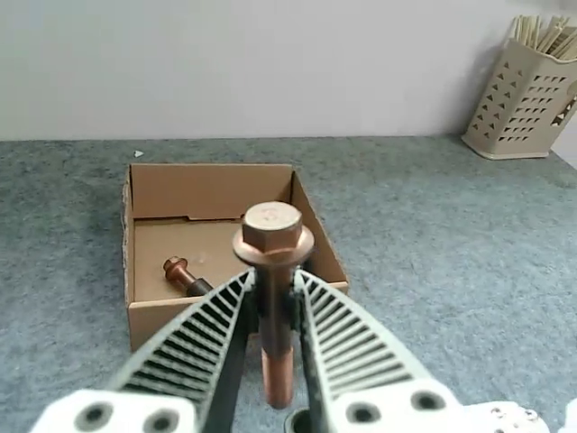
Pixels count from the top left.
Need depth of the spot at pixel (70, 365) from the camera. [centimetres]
26.4 cm
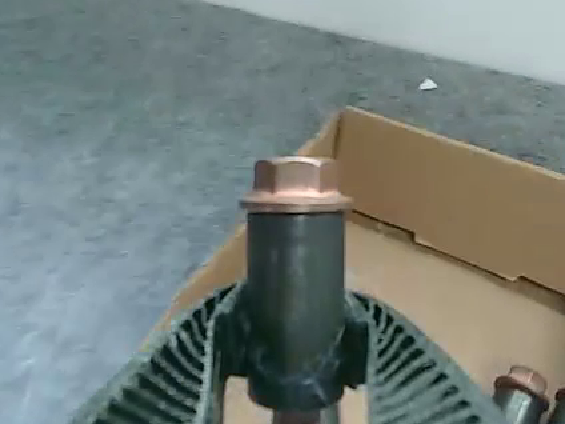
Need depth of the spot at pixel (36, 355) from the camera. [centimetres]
27.1 cm
